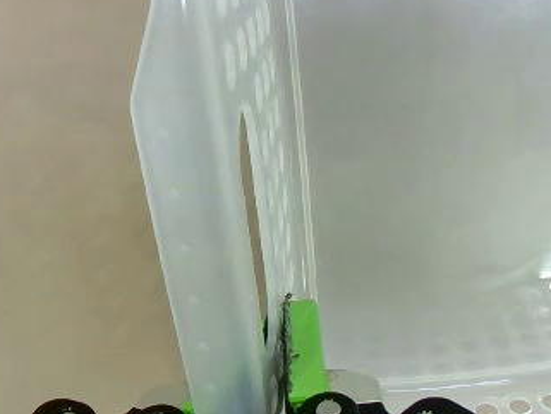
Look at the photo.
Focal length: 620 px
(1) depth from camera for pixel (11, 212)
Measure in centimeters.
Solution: 19.2 cm, roughly.
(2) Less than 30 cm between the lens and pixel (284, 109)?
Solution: Yes.
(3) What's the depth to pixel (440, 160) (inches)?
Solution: 7.1 in or so.
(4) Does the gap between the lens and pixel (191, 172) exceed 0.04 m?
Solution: Yes.
